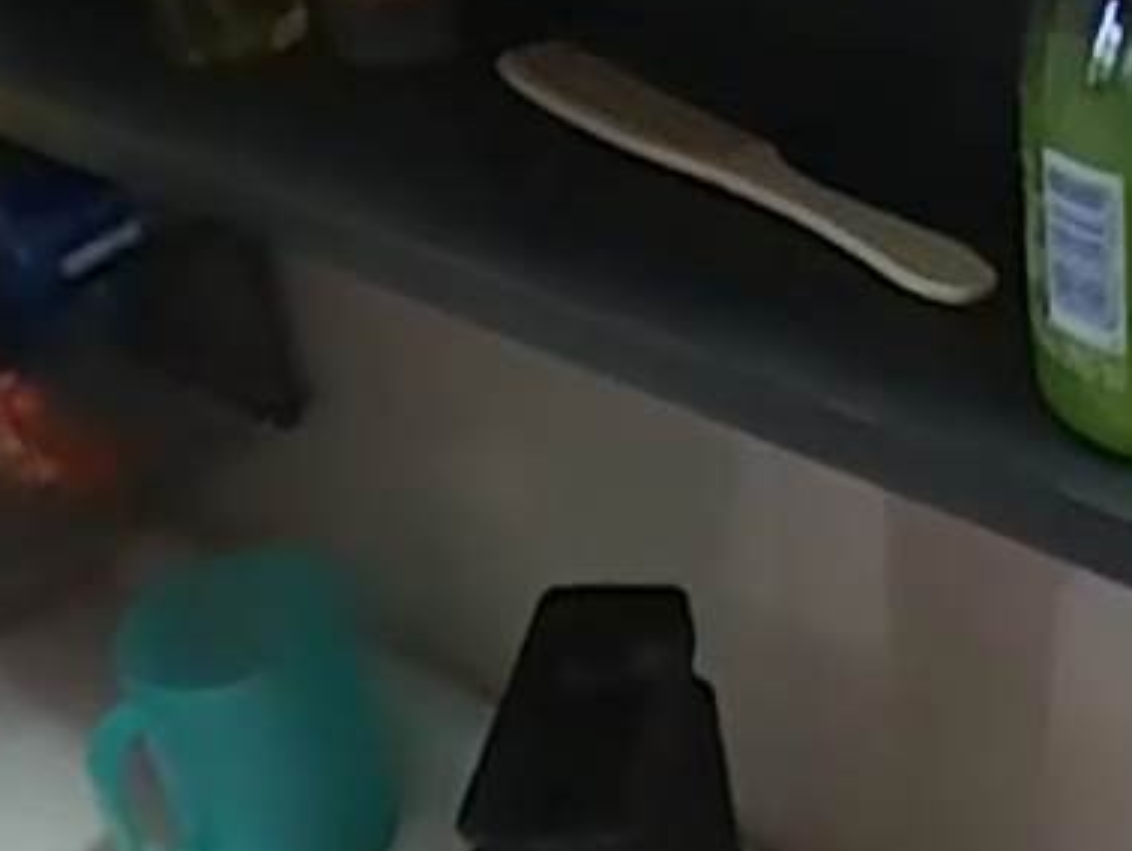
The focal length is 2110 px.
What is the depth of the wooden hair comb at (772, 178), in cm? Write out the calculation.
Endpoints: (505, 51), (993, 293)
Physical span ≈ 12.0 cm
Span in the image = √((993 - 505)² + (293 - 51)²) = 545 px
Depth = focal length · physical span / span in the image = 2110 · 12.0 / 545 = 46.5 cm
